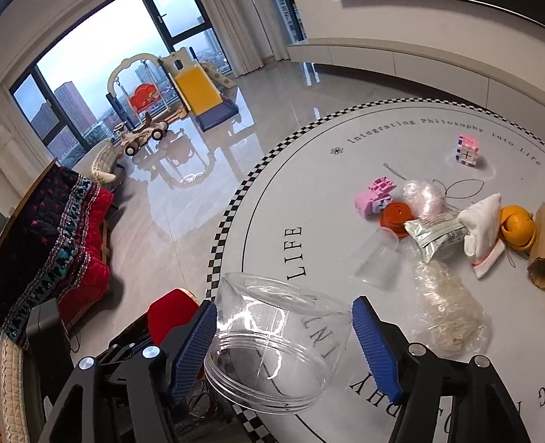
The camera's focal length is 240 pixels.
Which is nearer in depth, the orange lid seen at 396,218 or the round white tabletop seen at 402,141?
the orange lid
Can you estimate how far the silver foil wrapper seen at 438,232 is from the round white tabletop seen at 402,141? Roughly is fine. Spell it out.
twenty-five centimetres
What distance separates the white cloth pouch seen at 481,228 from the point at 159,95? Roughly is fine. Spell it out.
three hundred seven centimetres
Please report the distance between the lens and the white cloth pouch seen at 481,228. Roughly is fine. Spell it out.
eighteen centimetres
